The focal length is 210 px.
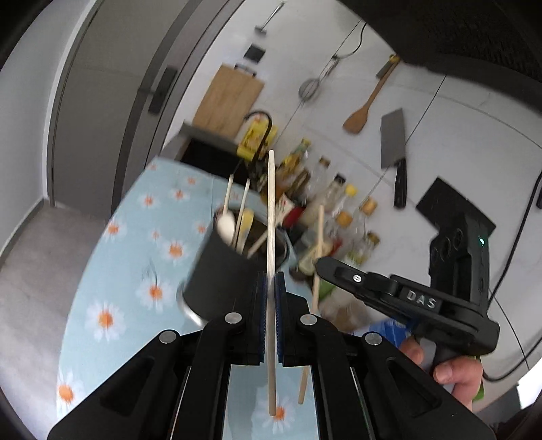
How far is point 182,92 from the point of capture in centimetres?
86.9

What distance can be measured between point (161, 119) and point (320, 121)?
2.758 feet

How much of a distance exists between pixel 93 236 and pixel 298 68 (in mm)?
1698

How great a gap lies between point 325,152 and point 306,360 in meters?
0.750

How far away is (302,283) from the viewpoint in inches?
19.77

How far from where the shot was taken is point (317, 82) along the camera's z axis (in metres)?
0.845

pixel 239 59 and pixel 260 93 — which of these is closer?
pixel 239 59

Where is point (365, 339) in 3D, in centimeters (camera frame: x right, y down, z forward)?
(3.5, 4.3, 6.5)

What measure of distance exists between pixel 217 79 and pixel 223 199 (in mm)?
714

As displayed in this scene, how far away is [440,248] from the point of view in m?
0.169

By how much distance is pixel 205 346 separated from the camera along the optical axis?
62 millimetres

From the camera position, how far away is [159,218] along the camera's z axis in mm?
410

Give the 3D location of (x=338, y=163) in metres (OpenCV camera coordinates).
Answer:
(0.217, -0.204, 0.639)

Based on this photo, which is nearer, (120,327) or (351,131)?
(120,327)

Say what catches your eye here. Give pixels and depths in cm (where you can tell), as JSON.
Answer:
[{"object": "spatula", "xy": [362, 112], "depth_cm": 57.3}, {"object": "black utensil holder", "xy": [224, 271], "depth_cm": 22.9}, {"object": "cleaver", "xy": [395, 146], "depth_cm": 43.8}, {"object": "cutting board", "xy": [230, 98], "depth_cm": 93.4}, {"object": "wooden chopstick", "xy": [271, 210]}]

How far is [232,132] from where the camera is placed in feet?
3.463

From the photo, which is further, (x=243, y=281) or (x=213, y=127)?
(x=213, y=127)

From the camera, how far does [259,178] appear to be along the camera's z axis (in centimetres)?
92.0
